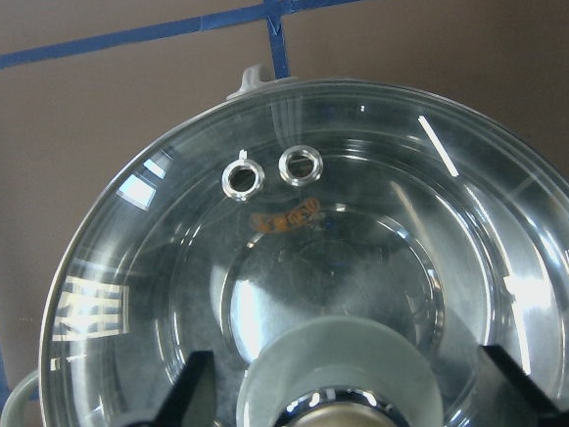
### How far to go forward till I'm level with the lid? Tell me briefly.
About 4.2 in along the axis.

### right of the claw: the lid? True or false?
False.

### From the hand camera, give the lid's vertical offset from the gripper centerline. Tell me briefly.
Should be 1.7 in up.

